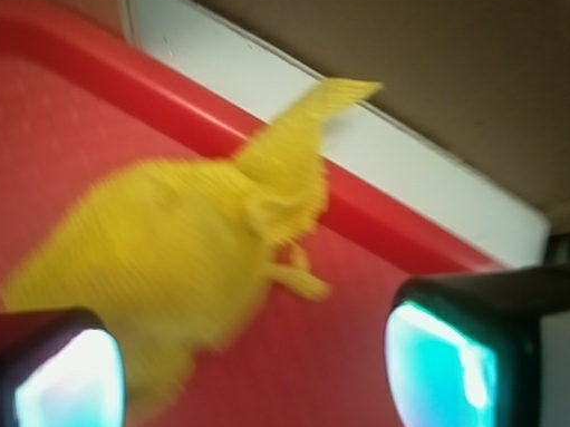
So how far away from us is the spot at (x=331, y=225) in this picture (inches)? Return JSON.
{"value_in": 5.5}
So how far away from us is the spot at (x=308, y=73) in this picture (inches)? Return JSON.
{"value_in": 6.3}
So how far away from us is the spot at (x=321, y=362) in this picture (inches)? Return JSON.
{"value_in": 5.2}
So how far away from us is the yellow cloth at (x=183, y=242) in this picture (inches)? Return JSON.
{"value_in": 3.6}
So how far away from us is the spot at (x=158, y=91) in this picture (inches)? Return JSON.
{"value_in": 4.6}
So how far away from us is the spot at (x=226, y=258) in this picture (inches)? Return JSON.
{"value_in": 3.6}
